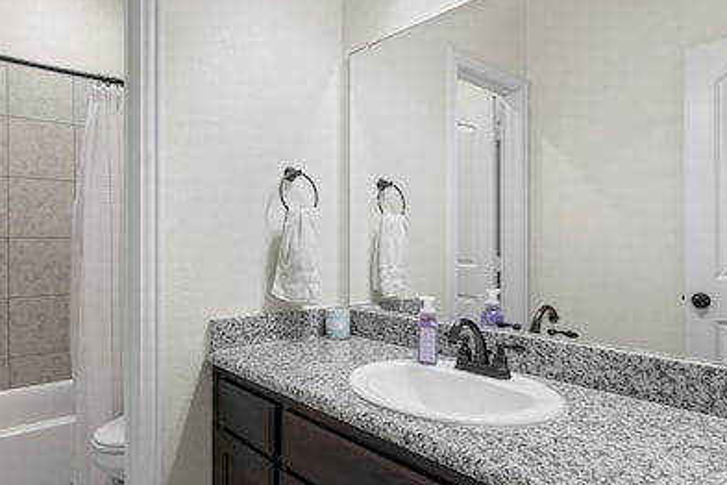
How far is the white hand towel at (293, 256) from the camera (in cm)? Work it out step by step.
Edges: (296, 207), (296, 305)
Physical size: about 33.5 cm
Size in pixels = 305 - 207 = 98 px
Focal length: about 500 px
Distance = focal length * physical size / size in pixels = 500 * 33.5 / 98 = 170.9 cm
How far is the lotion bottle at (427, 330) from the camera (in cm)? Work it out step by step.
Edges: (429, 296), (427, 365)
Physical size: about 19.8 cm
Size in pixels = sqrt((429 - 427)^2 + (365 - 296)^2) = 69 px
Distance = focal length * physical size / size in pixels = 500 * 19.8 / 69 = 143.5 cm
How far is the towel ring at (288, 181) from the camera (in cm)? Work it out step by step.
Edges: (287, 166), (287, 212)
Physical size: about 16.7 cm
Size in pixels = 212 - 166 = 46 px
Distance = focal length * physical size / size in pixels = 500 * 16.7 / 46 = 181.5 cm
